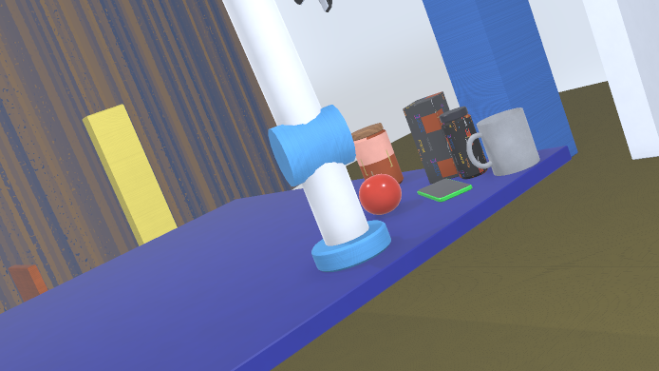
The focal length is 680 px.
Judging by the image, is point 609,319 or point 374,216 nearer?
point 374,216

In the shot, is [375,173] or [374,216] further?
[375,173]

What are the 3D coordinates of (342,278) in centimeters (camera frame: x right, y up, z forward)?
(1.9, -13.9, 103.1)

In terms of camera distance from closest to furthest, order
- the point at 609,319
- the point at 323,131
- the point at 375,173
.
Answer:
the point at 323,131 → the point at 375,173 → the point at 609,319

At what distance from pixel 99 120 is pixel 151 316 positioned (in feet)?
5.610

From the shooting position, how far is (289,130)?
1.051m

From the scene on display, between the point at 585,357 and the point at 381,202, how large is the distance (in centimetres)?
88.8

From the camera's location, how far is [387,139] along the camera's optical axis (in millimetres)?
1536

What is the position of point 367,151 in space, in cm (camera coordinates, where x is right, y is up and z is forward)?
(8.6, 7.5, 151.7)

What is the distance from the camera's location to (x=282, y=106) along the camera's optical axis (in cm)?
106.2

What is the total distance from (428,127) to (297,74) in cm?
41.0

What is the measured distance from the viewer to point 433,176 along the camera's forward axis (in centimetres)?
141.5

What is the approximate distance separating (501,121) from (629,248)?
1.383 m

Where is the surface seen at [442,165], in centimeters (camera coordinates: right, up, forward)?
(23.2, 4.0, 139.9)

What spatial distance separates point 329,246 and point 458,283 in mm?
1672

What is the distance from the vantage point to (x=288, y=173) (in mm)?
1081

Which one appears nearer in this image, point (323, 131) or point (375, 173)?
point (323, 131)

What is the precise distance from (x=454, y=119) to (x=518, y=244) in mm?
1648

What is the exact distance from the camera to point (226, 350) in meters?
0.922

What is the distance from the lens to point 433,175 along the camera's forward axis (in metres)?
1.414

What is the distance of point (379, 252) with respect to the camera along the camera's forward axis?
3.520 feet

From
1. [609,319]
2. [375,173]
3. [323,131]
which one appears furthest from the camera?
[609,319]

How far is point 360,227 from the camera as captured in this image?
108.9 cm
